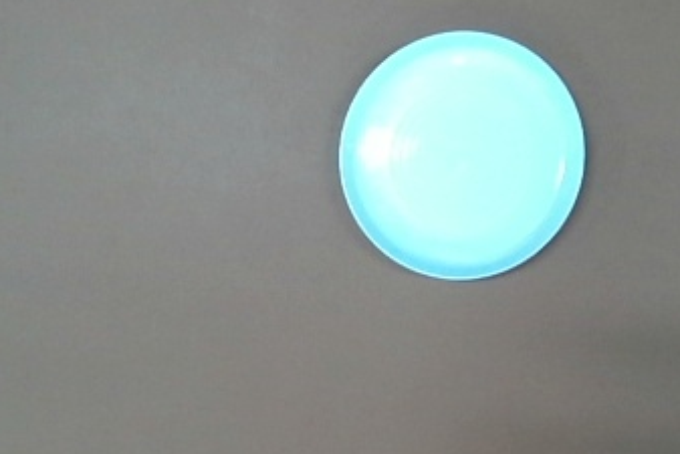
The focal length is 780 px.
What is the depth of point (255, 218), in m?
0.636
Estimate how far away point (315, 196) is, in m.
0.628
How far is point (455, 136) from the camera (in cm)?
60.3
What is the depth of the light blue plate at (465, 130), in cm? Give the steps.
True size ~ 18.6 cm
Edge pixels: (374, 243), (549, 67)
Size in the image = sqrt((549 - 374)**2 + (243 - 67)**2) = 248 px
Distance = focal length * true size / size in the image = 780 * 18.6 / 248 = 58.5 cm
